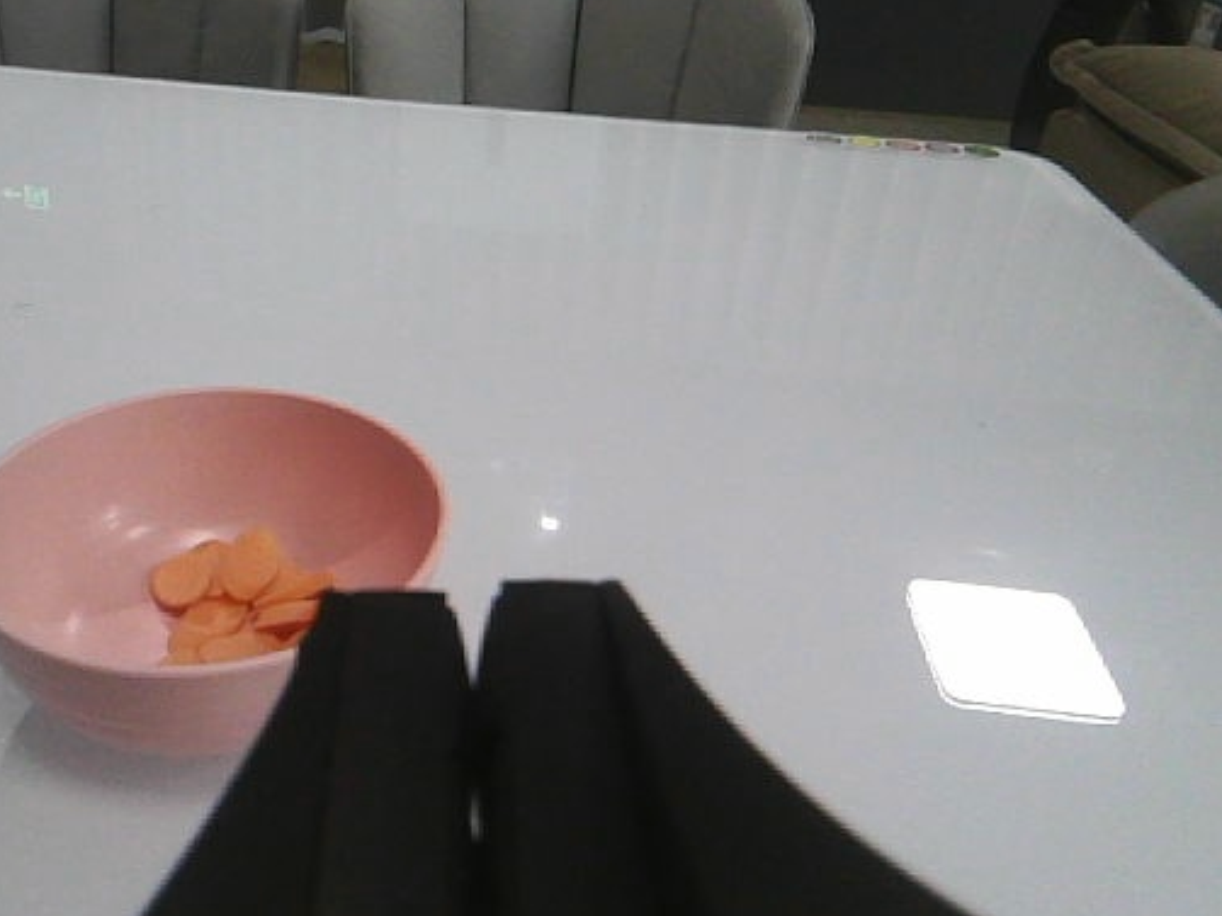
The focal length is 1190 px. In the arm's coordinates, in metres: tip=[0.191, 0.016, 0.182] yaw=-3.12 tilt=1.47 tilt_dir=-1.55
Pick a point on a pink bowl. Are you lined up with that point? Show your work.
Pink bowl: pixel (59, 535)
Going straight down, the gripper lands at: (475, 679)
Gap right in the image: about -0.121 m
Gap up in the image: about 0.209 m
Image right, in the arm's axes = (cos(yaw), sin(yaw)) = (cos(-3.12), sin(-3.12)) = (-1.000, -0.022)
Image up, in the arm's axes = (-sin(yaw), cos(yaw)) = (0.022, -1.000)
Move = gap right * image right + gap up * image up = -0.121 * (-1.000, -0.022) + 0.209 * (0.022, -1.000) = (0.126, -0.206) m
New position = tip + move = (0.191, 0.016) + (0.126, -0.206) = (0.317, -0.190) m
Length of the move = sqrt(0.126^2 + (-0.206)^2) = 0.241 m
Lined up (within 0.02 m)? 0.241 >= 0.02, so no
